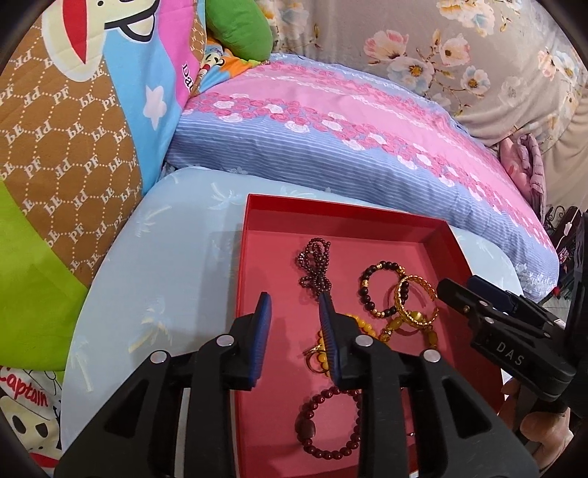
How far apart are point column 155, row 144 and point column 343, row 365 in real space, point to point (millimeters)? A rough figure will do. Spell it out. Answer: three hundred three millimetres
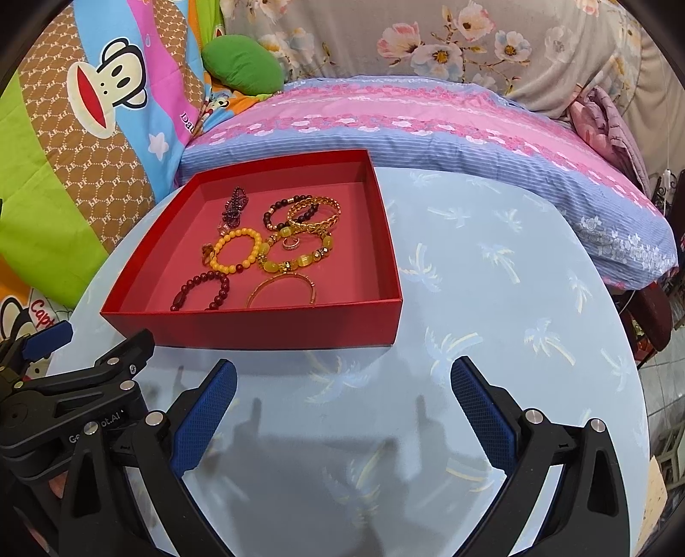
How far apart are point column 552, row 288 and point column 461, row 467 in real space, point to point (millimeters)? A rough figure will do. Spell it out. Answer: one hundred eighty-six millimetres
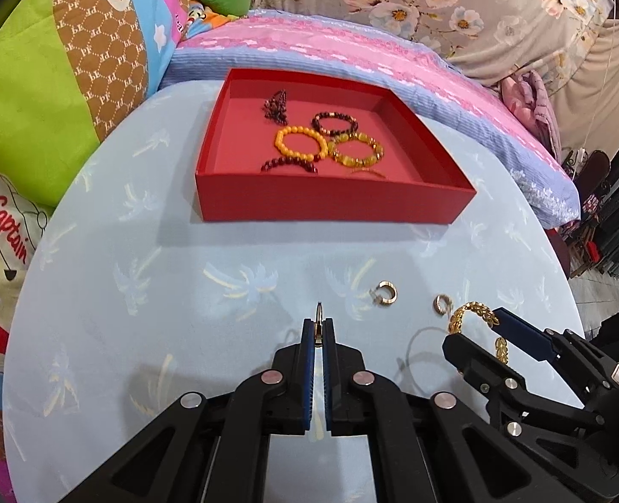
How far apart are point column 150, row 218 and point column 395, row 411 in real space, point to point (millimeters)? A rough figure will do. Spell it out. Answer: two hundred ten millimetres
